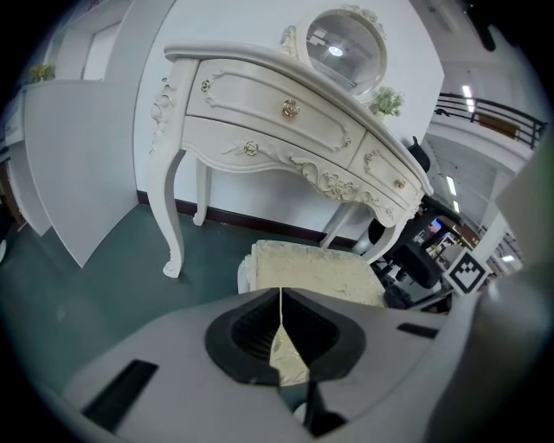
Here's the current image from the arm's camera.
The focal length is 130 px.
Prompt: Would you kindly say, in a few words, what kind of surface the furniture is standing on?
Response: A dark greenish indoor floor

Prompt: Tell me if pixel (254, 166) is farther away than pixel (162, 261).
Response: no

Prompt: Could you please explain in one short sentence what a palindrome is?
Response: A palindrome is a word or phrase that reads the same forwards and backwards, such as "level".

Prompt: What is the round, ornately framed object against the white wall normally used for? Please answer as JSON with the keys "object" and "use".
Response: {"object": "mirror", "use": "seeing one's reflection, such as when grooming or dressing"}

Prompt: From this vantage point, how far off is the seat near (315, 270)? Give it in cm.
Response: 24.1

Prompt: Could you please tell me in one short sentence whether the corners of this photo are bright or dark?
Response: The corners of the photo are dark, as the wide-angle view fades to black there.

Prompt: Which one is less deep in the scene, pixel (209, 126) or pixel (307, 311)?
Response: pixel (307, 311)

